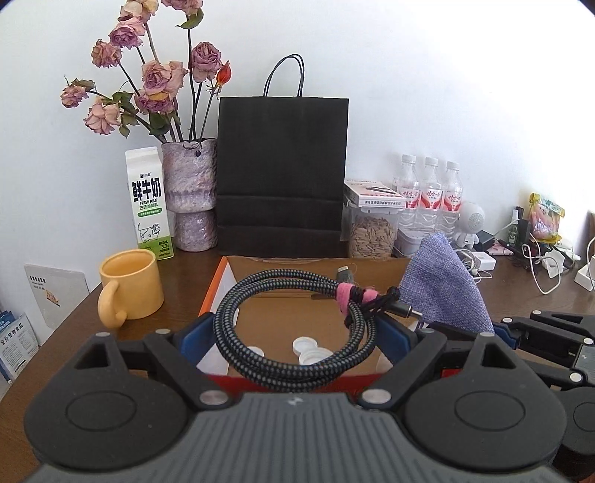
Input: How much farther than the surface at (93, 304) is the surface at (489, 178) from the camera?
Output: 23.4 cm.
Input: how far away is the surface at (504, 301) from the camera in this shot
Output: 41.7 cm.
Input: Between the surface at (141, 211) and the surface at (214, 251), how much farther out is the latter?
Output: 11.0 cm.
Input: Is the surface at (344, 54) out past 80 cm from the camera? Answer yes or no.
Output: No.
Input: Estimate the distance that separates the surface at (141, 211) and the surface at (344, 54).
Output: 55.3 cm.
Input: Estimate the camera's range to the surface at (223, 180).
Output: 52.5 cm.
